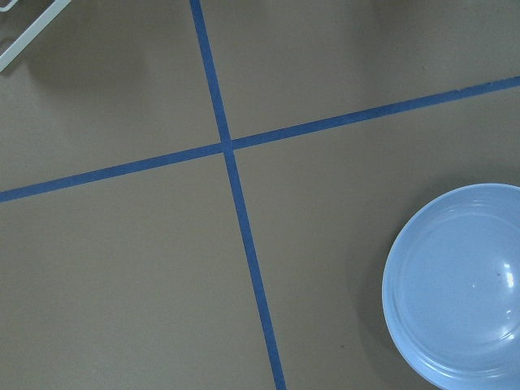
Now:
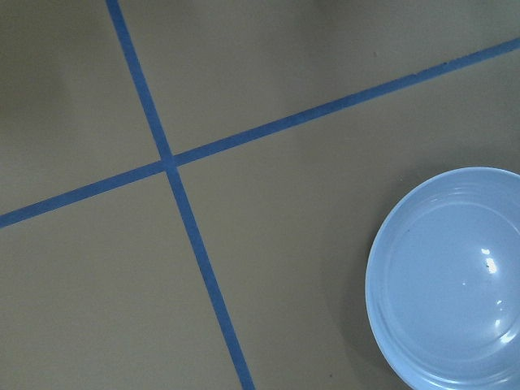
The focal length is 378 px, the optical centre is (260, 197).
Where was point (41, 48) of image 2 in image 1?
[131, 34]
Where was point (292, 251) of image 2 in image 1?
[323, 236]
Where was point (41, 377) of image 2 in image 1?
[103, 309]
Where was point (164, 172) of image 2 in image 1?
[222, 153]
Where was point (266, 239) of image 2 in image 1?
[302, 222]
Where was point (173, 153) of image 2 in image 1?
[231, 138]
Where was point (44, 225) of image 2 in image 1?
[118, 185]
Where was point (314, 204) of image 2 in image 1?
[348, 197]
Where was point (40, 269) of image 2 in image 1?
[111, 221]
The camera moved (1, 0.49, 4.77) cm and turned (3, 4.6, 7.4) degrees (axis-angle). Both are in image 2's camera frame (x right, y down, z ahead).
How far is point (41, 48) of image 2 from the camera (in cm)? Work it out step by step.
In image 1: (131, 34)
Lens distortion: small
Corrected for the turn = (131, 34) rotated by (-3, -4.6, -7.4) degrees = (80, 72)
Disparity in x = 80 − 41 = 39 px
Pixels from centre = 80 − 260 = -180 px
Depth = (focal length × move right − pixels from centre × move ahead) ÷ disparity = (378 × 1 − (-180) × 4.77) ÷ 39 = (378 − (-858.6)) ÷ 39 = 1236.6 ÷ 39 = 31.7 cm
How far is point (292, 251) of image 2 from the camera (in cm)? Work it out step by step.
In image 1: (323, 236)
Lens distortion: small
Corrected for the turn = (323, 236) rotated by (-3, -4.6, -7.4) degrees = (298, 249)
Disparity in x = 298 − 292 = 6 px, too small to triangulate
Depth ≈ 32.8 cm
